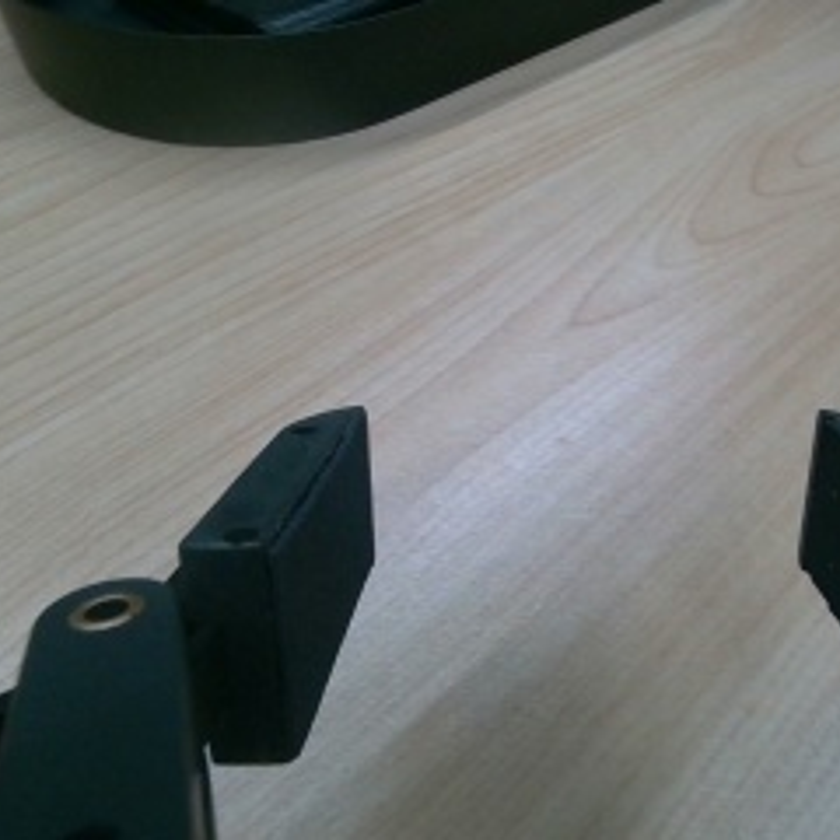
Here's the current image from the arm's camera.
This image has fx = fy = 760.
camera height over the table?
126 mm
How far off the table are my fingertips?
32 mm
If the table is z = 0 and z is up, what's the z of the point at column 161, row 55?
26 mm
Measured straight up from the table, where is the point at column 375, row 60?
18 mm
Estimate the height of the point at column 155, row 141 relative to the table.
0 mm
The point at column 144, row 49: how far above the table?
27 mm
